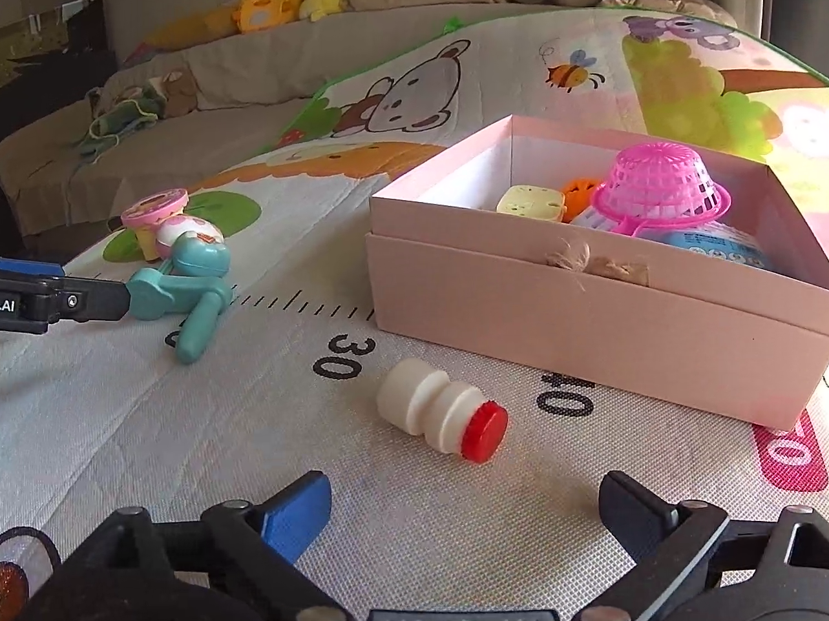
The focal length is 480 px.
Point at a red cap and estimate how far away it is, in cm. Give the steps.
Pixel: (483, 435)
Edges: (470, 461), (498, 404)
Apparent span = √((498 − 470)² + (461 − 404)²) = 64 px
Actual span ≈ 2.1 cm
Distance from the camera = focal length × actual span / apparent span = 480 × 2.1 / 64 = 15.8 cm
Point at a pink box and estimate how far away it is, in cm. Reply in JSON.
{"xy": [716, 336], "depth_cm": 16.2}
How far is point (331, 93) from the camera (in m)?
0.80
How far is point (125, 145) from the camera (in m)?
1.13
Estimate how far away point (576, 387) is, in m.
0.20
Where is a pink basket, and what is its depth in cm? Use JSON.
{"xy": [659, 184], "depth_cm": 22.1}
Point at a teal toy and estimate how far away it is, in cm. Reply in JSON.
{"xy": [189, 283], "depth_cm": 23.1}
